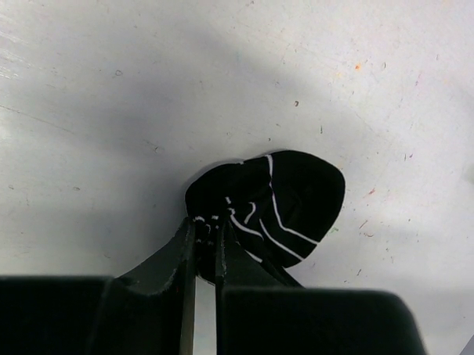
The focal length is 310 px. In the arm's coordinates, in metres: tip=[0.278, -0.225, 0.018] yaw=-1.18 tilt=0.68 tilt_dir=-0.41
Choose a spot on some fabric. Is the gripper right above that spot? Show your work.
Fabric: pixel (280, 199)
Going straight down, the gripper lands at: (200, 216)
Error right in the image ≈ 0.045 m
Error up in the image ≈ 0.003 m
Image right, in the arm's axes = (cos(yaw), sin(yaw)) = (cos(-1.18), sin(-1.18)) = (0.381, -0.925)
Image up, in the arm's axes = (-sin(yaw), cos(yaw)) = (0.925, 0.381)
Move = error right × image right + error up × image up = 0.045 × (0.381, -0.925) + 0.003 × (0.925, 0.381) = (0.020, -0.040) m
Goal = tip + move = (0.278, -0.225) + (0.020, -0.040) = (0.298, -0.265) m
Length of the move = √(0.020² + (-0.040)²) = 0.045 m
Lined up (within 0.02 m)? 0.045 ≥ 0.02, so no
